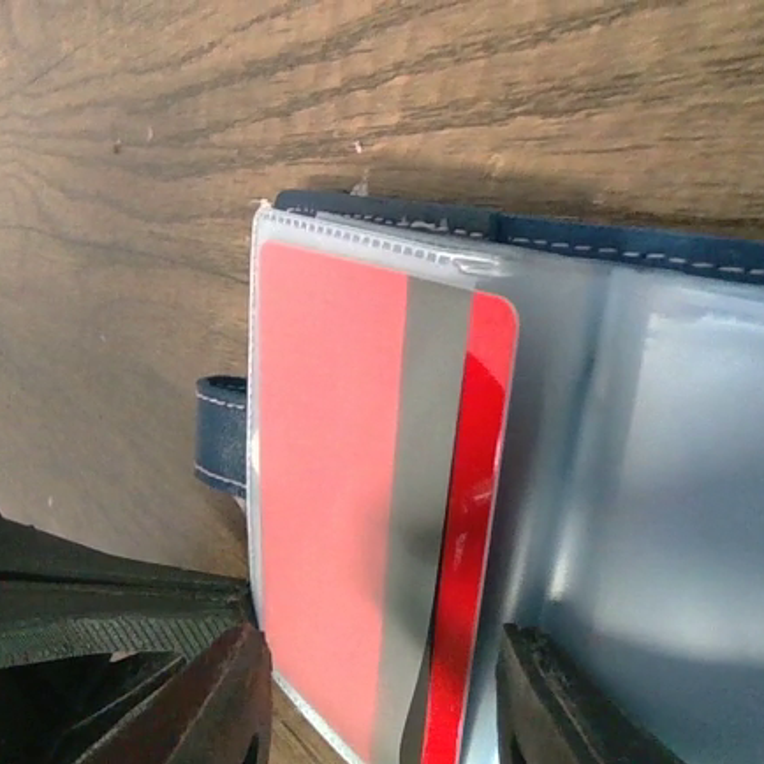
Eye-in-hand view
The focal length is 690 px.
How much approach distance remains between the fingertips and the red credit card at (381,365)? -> 17 millimeters
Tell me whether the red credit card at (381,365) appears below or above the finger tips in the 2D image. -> above
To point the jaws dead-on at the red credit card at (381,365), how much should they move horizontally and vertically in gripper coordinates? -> left 1 millimeter; up 39 millimeters
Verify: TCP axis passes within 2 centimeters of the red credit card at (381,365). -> no
